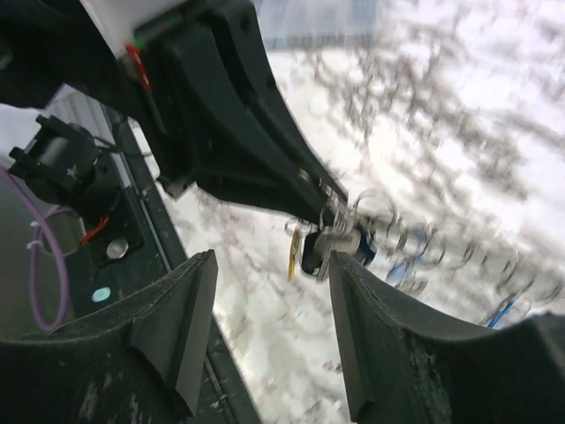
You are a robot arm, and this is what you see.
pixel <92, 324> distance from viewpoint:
0.074 meters
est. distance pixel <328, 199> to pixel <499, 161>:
0.342 meters
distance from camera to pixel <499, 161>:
0.427 meters
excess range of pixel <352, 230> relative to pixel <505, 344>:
0.156 meters
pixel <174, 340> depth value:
0.088 meters
